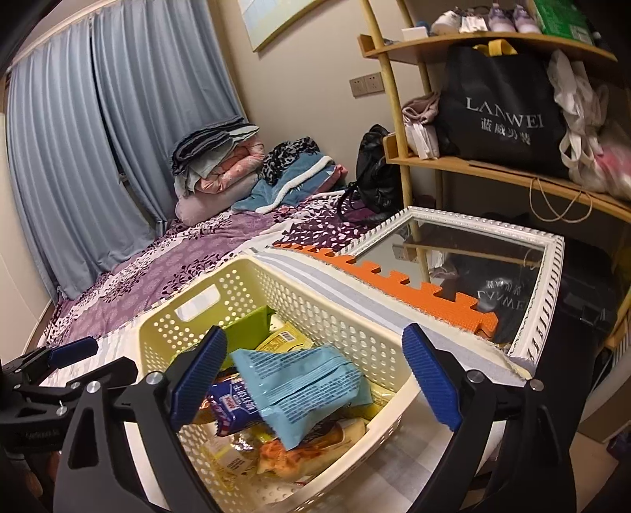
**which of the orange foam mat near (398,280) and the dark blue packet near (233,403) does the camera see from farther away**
the orange foam mat

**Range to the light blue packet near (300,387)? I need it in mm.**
~157 mm

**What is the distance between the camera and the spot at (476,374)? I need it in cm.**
~7 cm

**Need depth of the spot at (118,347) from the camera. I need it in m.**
~0.42 m

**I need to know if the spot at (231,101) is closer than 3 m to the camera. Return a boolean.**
true

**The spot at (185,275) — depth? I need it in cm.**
~81 cm

